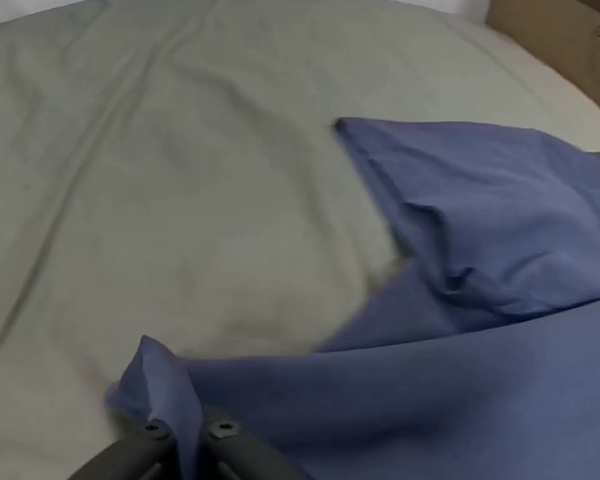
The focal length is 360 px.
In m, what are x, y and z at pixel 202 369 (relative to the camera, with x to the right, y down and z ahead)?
(-0.033, 0.047, 0.122)

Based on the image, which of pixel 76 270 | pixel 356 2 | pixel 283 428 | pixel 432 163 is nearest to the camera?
pixel 283 428

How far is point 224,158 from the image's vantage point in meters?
0.212

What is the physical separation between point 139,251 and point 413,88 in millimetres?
309

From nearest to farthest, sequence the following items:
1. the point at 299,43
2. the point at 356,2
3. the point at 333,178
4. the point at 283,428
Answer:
the point at 283,428 < the point at 333,178 < the point at 299,43 < the point at 356,2

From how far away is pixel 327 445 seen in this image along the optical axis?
12.3 cm

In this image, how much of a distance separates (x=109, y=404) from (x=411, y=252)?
153 millimetres

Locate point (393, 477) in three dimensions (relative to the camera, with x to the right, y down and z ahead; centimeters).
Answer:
(4.1, 8.6, 11.8)

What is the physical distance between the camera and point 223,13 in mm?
487

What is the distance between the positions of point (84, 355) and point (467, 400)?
156mm

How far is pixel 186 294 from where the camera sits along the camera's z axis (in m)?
0.144

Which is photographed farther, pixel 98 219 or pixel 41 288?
pixel 98 219

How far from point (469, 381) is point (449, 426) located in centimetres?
2.0

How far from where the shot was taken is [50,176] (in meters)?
0.182

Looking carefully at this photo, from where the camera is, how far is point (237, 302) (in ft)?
0.480

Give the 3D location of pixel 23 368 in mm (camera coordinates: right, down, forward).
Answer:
(-104, 51, 105)

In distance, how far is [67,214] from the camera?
0.162 metres

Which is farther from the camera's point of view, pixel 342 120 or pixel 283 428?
pixel 342 120

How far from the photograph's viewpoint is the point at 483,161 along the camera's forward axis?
0.846ft

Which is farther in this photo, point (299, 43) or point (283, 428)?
point (299, 43)

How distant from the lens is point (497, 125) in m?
0.319
